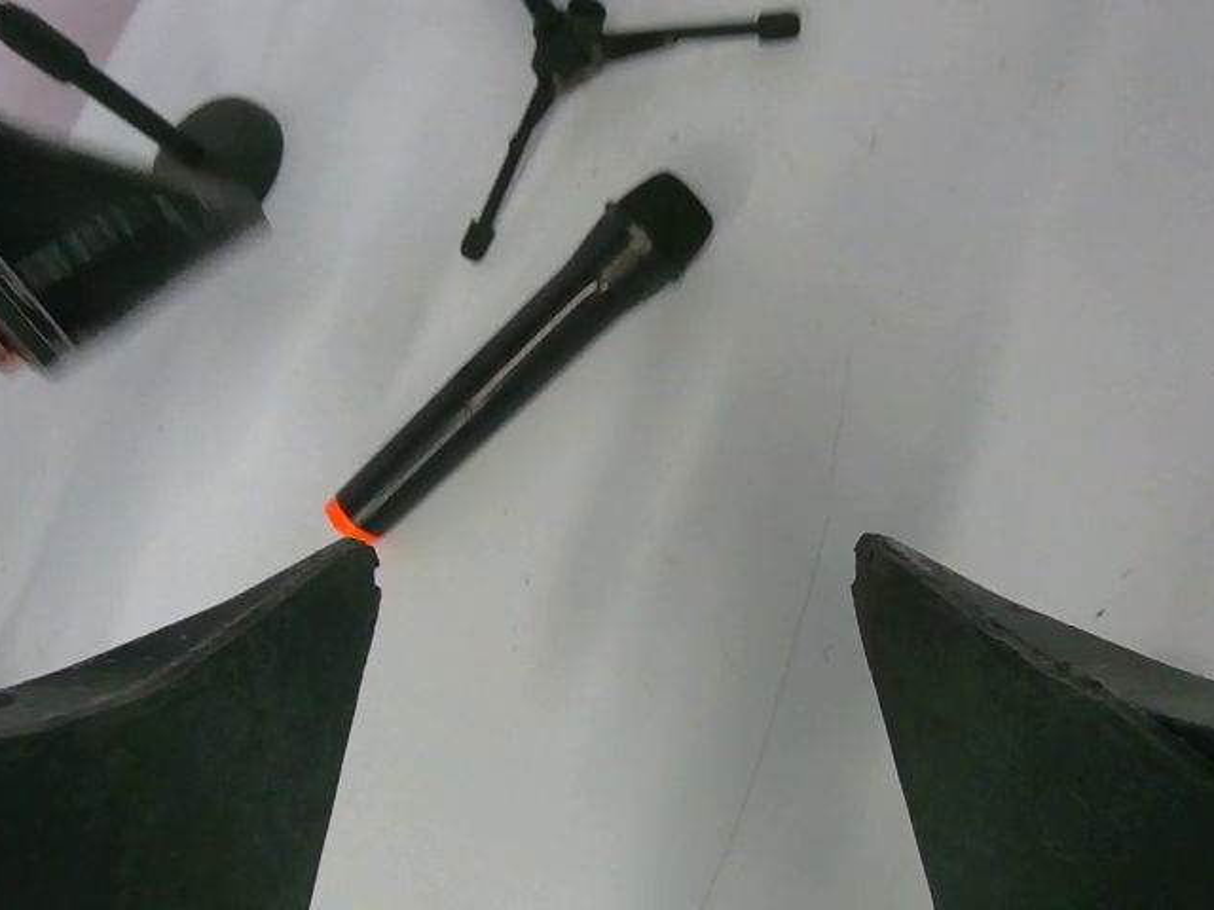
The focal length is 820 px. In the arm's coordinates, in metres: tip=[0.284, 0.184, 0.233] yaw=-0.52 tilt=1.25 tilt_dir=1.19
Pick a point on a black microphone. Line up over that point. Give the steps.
Black microphone: at (518, 359)
Spot straight below the gripper: (813, 659)
Gap right in the picture ~ -0.125 m
Gap up in the picture ~ 0.143 m
Picture right, in the arm's axes = (cos(yaw), sin(yaw)) = (cos(-0.52), sin(-0.52)) = (0.868, -0.497)
Picture up, in the arm's axes = (-sin(yaw), cos(yaw)) = (0.497, 0.868)
Move = gap right * picture right + gap up * picture up = -0.125 * (0.868, -0.497) + 0.143 * (0.497, 0.868) = (-0.037, 0.186) m
Target = tip + move = (0.284, 0.184) + (-0.037, 0.186) = (0.247, 0.370) m
Distance to move = sqrt((-0.037)**2 + 0.186**2) = 0.190 m
Lined up before the move (within 0.02 m)? 0.190 >= 0.02, so no
